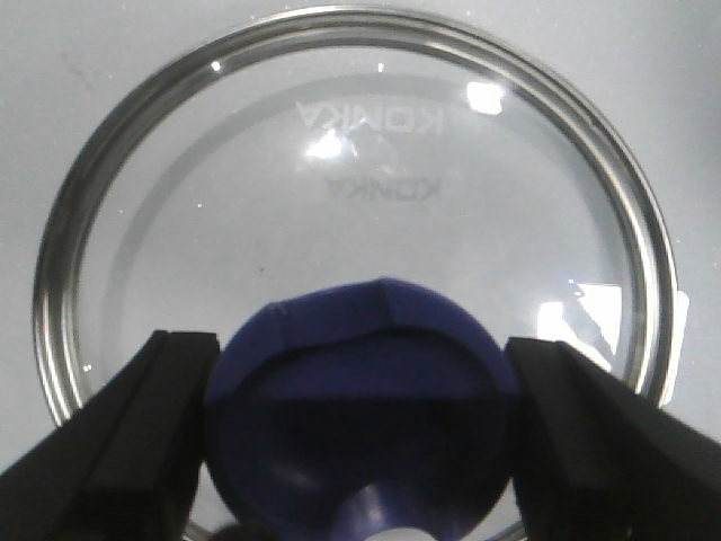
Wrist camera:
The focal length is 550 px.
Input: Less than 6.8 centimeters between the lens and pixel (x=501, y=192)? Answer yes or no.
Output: No.
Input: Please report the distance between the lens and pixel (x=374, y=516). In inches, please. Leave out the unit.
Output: 3.5
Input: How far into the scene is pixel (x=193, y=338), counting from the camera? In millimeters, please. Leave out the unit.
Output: 101
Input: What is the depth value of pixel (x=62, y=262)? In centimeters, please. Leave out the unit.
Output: 15.8
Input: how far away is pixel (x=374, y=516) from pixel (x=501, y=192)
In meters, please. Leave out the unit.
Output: 0.095
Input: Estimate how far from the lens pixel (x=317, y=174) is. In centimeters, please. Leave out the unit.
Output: 15.7
